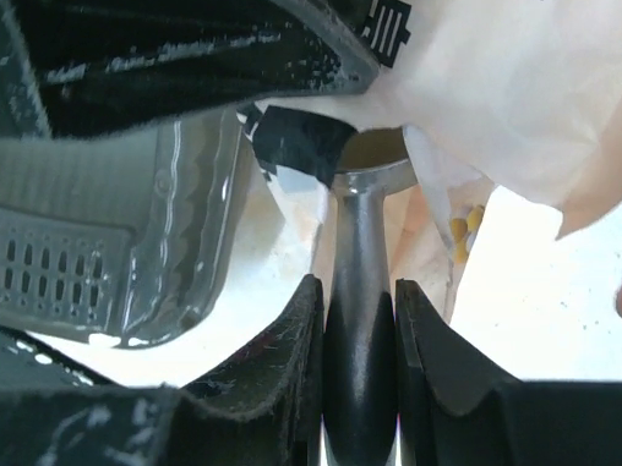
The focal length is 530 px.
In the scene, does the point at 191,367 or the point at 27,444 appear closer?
the point at 27,444

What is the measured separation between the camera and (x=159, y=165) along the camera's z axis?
9.74 inches

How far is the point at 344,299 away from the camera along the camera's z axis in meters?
0.128

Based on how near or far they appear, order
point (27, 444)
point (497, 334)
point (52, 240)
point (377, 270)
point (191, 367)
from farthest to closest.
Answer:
point (191, 367) > point (497, 334) > point (52, 240) > point (377, 270) > point (27, 444)

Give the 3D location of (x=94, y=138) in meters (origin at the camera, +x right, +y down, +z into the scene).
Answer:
(-0.046, -0.021, 0.121)

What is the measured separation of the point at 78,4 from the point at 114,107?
2.5cm

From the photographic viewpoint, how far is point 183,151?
0.240 m

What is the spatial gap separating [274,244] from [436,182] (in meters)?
0.206

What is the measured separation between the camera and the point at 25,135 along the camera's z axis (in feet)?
0.365

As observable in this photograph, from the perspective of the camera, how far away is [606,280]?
300mm

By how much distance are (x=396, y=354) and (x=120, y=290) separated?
0.199 meters

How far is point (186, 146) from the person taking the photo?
0.786 ft

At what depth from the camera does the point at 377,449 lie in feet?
0.359

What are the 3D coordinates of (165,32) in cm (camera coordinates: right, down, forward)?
(-2.8, -4.0, 10.9)

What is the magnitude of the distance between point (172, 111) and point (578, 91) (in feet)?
0.325

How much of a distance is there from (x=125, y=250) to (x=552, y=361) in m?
0.261

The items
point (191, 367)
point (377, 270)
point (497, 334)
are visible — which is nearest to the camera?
point (377, 270)

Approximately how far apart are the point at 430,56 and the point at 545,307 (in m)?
0.230

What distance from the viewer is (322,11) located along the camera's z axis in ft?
0.369

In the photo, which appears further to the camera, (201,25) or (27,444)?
(201,25)

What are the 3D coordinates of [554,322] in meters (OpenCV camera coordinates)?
(0.152, 0.056, 0.315)

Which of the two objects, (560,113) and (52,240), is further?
(52,240)

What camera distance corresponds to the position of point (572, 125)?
126mm
